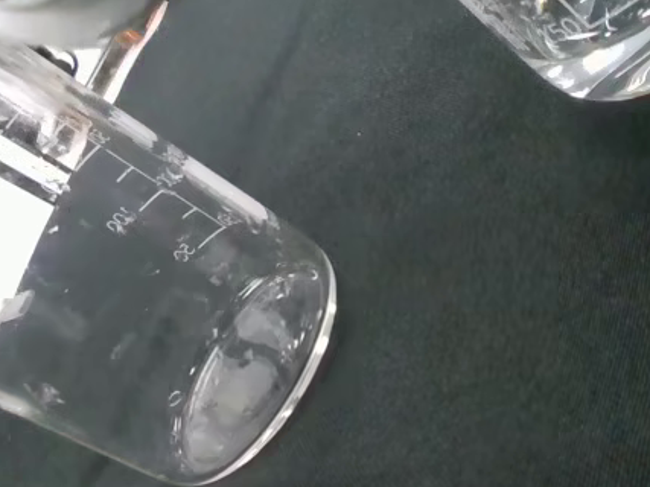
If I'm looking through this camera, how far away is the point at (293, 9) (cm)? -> Its depth is about 36.6 centimetres.
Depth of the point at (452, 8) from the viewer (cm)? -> Roughly 24.2 centimetres from the viewpoint.
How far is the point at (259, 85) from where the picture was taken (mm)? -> Its depth is about 345 millimetres.
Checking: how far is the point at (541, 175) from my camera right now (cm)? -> Maybe 16.7 centimetres.
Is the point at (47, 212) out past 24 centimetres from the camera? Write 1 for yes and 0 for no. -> 0
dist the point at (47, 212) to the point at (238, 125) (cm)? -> Approximately 17.2 centimetres.
